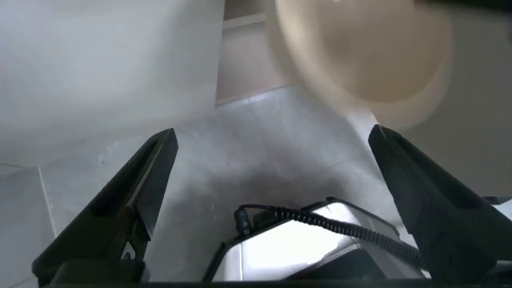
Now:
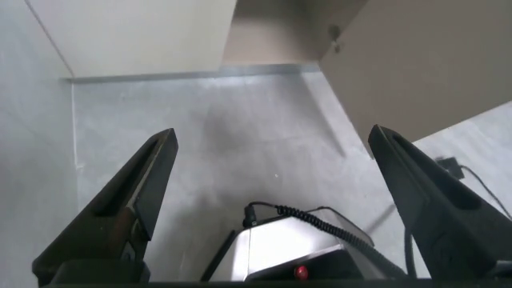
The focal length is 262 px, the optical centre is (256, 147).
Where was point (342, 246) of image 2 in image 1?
[358, 245]
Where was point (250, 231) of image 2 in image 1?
[241, 245]
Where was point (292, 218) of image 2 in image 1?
[293, 221]
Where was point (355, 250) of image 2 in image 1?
[375, 246]
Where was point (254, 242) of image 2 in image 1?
[247, 256]
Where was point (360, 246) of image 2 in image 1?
[381, 242]
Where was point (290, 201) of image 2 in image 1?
[297, 180]
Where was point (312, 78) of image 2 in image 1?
hidden
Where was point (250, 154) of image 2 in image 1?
[244, 131]
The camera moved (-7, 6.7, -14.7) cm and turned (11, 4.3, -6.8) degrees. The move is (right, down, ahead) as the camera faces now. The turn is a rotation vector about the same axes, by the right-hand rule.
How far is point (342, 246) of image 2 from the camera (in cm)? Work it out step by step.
In image 1: (358, 245)
Lens distortion: small
Corrected for the turn = (358, 245) rotated by (-11, -4.3, 6.8) degrees = (329, 316)
Shift in y = 316 - 246 = 70 px
Pixels from centre = 316 - 147 = 169 px
Depth = (focal length * move down - pixels from centre * move ahead) / shift = (262 * 6.7 - 169 * (-14.7)) / 70 = (1755.4 - (-2484.3)) / 70 = 4239.7 / 70 = 60.6 cm
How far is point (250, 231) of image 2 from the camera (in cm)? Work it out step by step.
In image 1: (241, 245)
Lens distortion: small
Corrected for the turn = (241, 245) rotated by (-11, -4.3, 6.8) degrees = (203, 305)
Shift in y = 305 - 231 = 74 px
Pixels from centre = 305 - 147 = 158 px
Depth = (focal length * move down - pixels from centre * move ahead) / shift = (262 * 6.7 - 158 * (-14.7)) / 74 = (1755.4 - (-2322.6)) / 74 = 4078 / 74 = 55.1 cm
